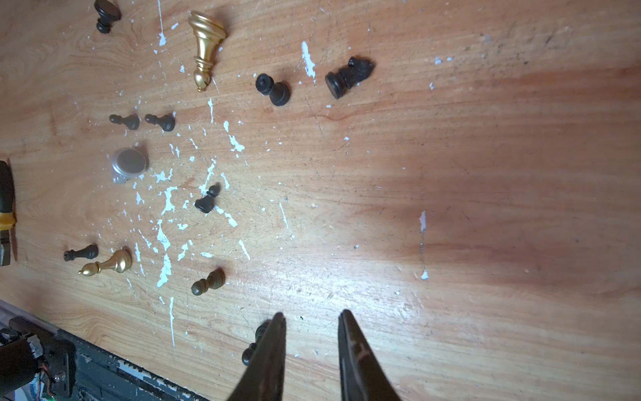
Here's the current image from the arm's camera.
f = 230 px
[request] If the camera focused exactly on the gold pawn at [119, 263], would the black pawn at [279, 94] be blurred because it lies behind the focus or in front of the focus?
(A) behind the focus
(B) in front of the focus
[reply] B
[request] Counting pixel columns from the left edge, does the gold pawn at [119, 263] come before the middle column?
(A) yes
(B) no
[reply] A
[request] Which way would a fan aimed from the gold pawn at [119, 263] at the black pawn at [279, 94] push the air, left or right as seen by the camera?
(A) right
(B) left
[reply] A
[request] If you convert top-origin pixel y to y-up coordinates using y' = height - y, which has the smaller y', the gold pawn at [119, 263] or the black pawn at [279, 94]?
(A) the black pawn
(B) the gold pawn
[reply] B
